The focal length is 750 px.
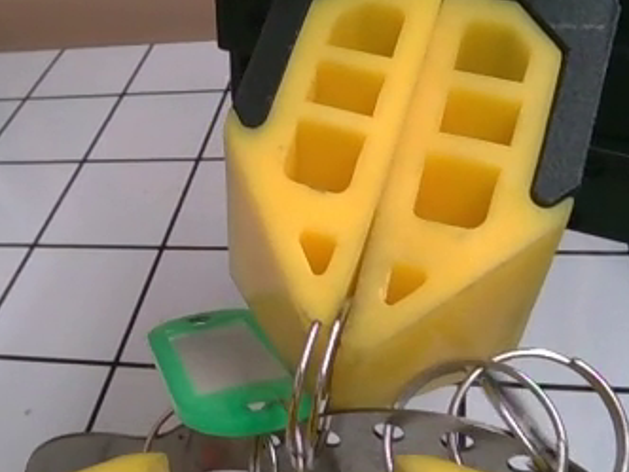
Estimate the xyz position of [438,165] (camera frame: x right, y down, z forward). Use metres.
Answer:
(0.017, -0.010, 0.107)

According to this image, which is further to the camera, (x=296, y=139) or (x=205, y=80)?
(x=205, y=80)

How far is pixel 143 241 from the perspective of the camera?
519 millimetres

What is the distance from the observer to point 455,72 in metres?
0.112

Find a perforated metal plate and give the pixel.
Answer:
[444,431]

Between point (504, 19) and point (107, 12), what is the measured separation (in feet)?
2.526

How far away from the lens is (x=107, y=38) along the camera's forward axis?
832mm

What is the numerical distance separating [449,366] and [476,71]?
4.7cm

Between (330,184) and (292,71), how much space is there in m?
0.018

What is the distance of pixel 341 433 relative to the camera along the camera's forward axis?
10.7cm

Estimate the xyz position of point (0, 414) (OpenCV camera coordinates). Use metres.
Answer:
(-0.180, 0.102, 0.422)

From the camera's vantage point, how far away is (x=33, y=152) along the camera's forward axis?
621 mm

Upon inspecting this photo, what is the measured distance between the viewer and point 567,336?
1.373 feet

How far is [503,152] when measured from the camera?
0.106m

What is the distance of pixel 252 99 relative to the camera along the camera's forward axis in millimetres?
111

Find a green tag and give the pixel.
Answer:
[218, 366]

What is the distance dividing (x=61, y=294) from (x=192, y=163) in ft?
0.491

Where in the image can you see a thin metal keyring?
[326, 366]

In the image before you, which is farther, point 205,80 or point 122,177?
point 205,80

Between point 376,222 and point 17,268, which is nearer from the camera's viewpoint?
point 376,222
